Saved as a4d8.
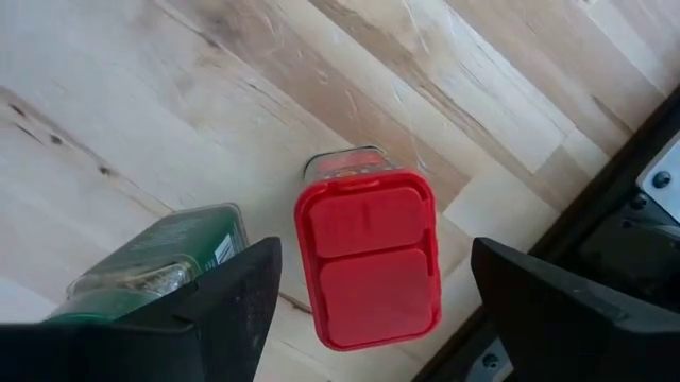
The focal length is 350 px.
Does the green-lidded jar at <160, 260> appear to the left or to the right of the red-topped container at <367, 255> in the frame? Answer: Left.
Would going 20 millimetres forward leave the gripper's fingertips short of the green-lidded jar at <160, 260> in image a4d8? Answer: No.
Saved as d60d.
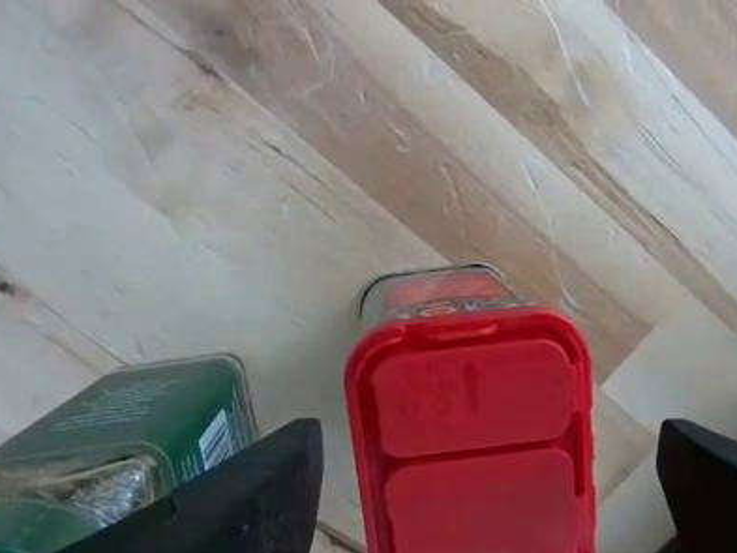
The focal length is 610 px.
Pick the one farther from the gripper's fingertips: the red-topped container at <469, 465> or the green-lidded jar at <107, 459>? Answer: The green-lidded jar.
